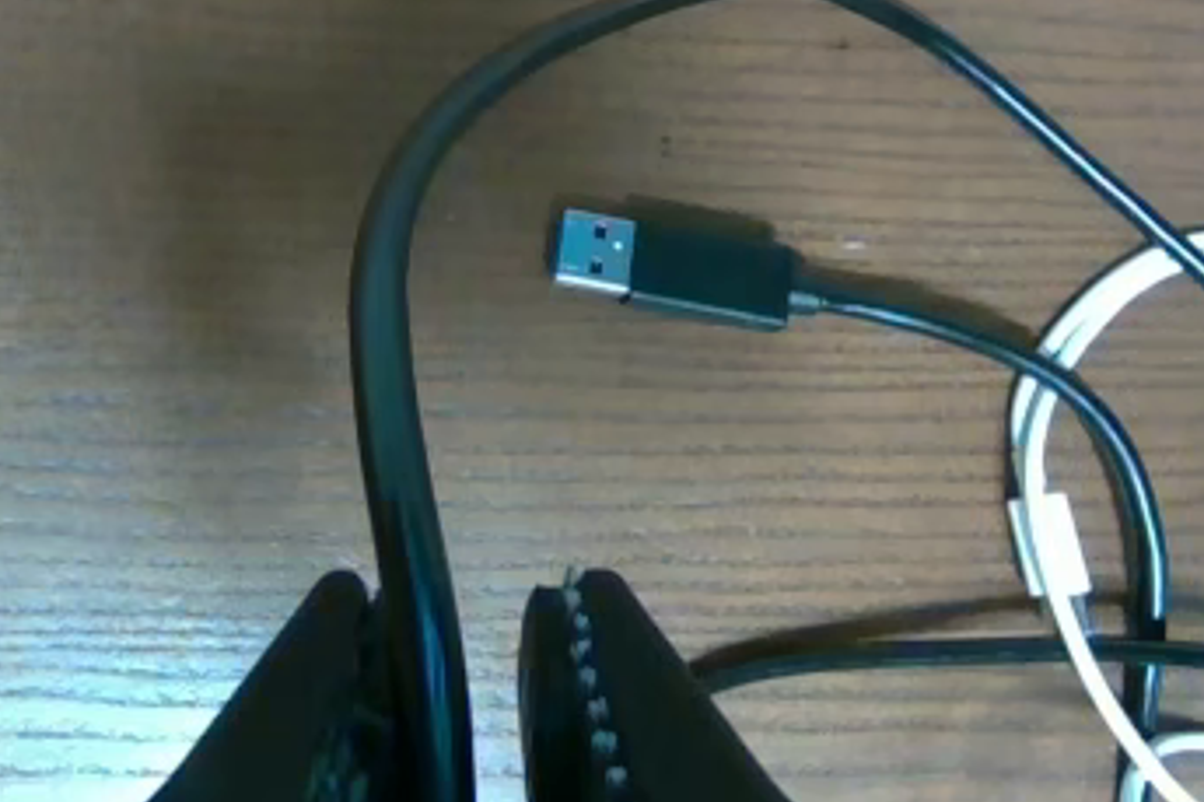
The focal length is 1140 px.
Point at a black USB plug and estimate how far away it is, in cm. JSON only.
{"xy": [670, 260], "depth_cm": 18.8}
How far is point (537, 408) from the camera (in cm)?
18.6
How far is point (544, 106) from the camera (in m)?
0.190
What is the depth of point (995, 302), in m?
0.204
